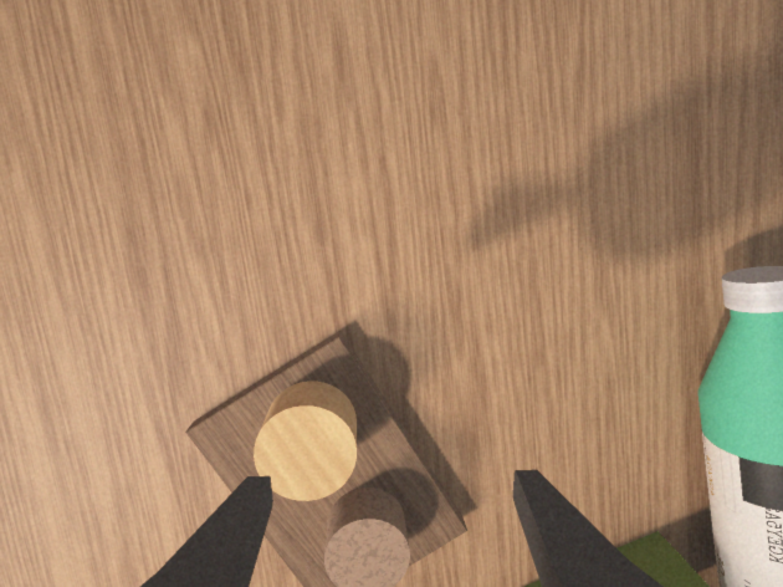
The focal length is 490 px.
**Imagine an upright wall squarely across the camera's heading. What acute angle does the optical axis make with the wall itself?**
11°

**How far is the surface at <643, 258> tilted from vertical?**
90°

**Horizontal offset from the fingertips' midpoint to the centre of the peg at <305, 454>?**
43 mm

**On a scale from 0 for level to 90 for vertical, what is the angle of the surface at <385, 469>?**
0°

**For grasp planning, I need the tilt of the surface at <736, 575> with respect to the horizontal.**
82°

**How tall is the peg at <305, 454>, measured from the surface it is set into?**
29 mm

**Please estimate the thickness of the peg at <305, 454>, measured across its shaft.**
41 mm

